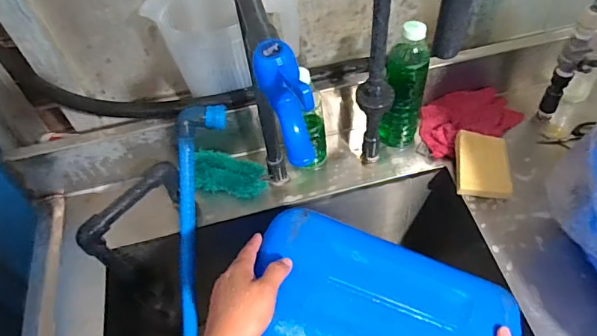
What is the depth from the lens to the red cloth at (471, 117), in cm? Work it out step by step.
Opposite edges: (421, 139), (506, 100)
Actual span across the line of sight: about 15.6 cm
Apparent span = sqrt((506 - 421)^2 + (139 - 100)^2) = 94 px
Focal length: about 460 px
Distance from the camera = focal length * actual span / apparent span = 460 * 15.6 / 94 = 76.3 cm
